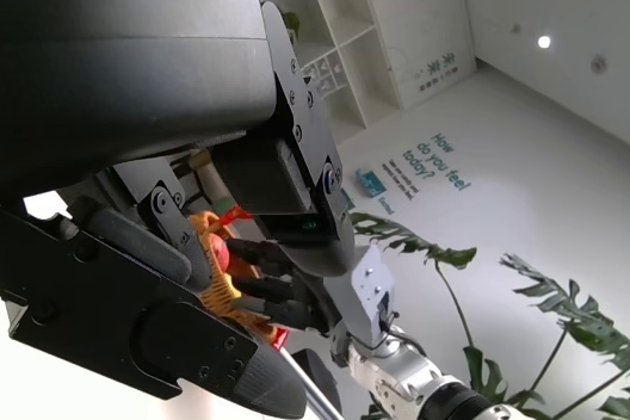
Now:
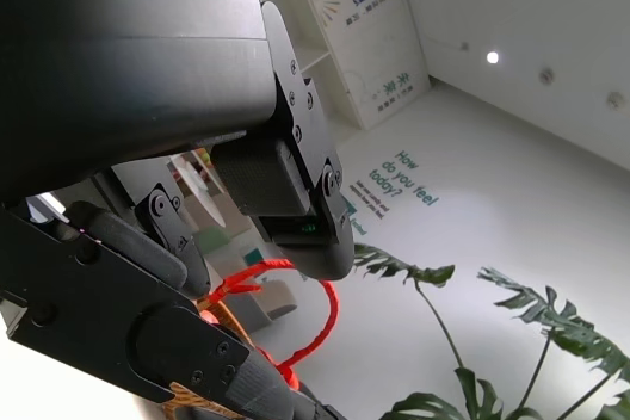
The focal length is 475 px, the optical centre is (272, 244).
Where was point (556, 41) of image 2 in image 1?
[614, 27]
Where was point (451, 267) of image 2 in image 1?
[473, 250]
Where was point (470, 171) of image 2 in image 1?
[507, 158]
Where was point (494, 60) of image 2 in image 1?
[545, 44]
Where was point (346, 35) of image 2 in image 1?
[393, 9]
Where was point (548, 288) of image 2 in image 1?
[571, 281]
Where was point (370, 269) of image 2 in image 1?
[391, 244]
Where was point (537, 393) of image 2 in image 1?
[548, 381]
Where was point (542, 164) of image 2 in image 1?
[582, 156]
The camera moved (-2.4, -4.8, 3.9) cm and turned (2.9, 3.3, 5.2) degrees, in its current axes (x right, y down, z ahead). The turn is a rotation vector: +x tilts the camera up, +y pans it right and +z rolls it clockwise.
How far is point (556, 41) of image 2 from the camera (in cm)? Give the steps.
In image 1: (614, 27)
Lens distortion: small
Without the rotation = (614, 27) rotated by (-2.9, -3.3, -5.2) degrees = (549, 36)
Disparity in x = 549 - 556 = -7 px, too small to triangulate
Depth: about 281.8 cm
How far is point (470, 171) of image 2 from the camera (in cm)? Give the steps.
In image 1: (507, 158)
Lens distortion: small
Without the rotation = (507, 158) rotated by (-2.9, -3.3, -5.2) degrees = (465, 166)
Disparity in x = 465 - 470 = -5 px, too small to triangulate
Depth: about 350.4 cm
